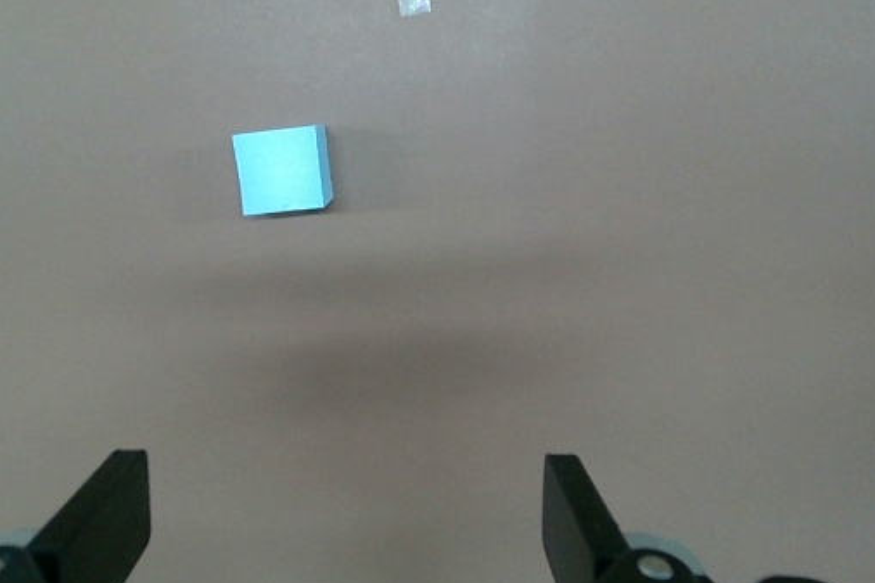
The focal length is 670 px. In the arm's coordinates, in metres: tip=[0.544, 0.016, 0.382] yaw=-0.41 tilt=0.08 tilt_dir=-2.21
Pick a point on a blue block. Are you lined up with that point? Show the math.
Blue block: at (284, 166)
Where the gripper would land: (386, 212)
Offset right in the picture ~ -0.072 m
Offset up in the picture ~ 0.043 m
Picture right, in the arm's axes = (cos(yaw), sin(yaw)) = (cos(-0.41), sin(-0.41)) = (0.917, -0.399)
Picture up, in the arm's axes = (-sin(yaw), cos(yaw)) = (0.399, 0.917)
Move = offset right * picture right + offset up * picture up = -0.072 * (0.917, -0.399) + 0.043 * (0.399, 0.917) = (-0.049, 0.068) m
New position = tip + move = (0.544, 0.016) + (-0.049, 0.068) = (0.495, 0.084) m
Distance to move = sqrt((-0.049)**2 + 0.068**2) = 0.084 m
Lined up (within 0.02 m)? 0.084 >= 0.02, so no
